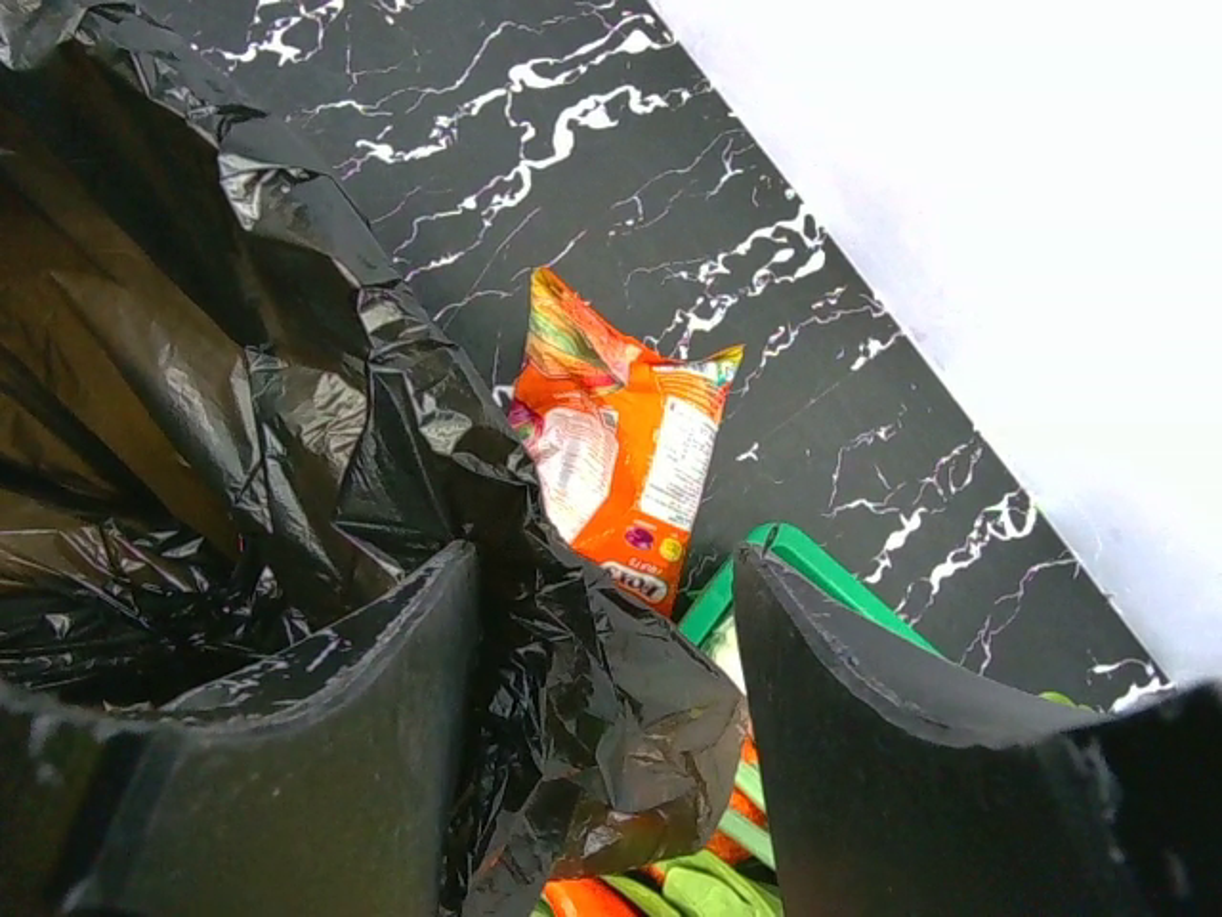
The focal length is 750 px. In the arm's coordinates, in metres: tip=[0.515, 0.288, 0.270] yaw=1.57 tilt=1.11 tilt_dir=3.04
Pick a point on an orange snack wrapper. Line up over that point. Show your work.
Orange snack wrapper: pixel (617, 421)
Spot straight below the gripper: (521, 615)
Error right in the picture ≈ 0.040 m
Error up in the picture ≈ 0.089 m
Picture right, in the arm's axes = (cos(yaw), sin(yaw)) = (cos(1.57), sin(1.57)) = (0.001, 1.000)
Picture up, in the arm's axes = (-sin(yaw), cos(yaw)) = (-1.000, 0.001)
Move = error right × picture right + error up × picture up = 0.040 × (0.001, 1.000) + 0.089 × (-1.000, 0.001) = (-0.089, 0.040) m
New position = tip + move = (0.515, 0.288) + (-0.089, 0.040) = (0.426, 0.328) m
Length of the move = √((-0.089)² + 0.040²) = 0.098 m
Lined up already (within 0.02 m)? 0.098 ≥ 0.02, so no
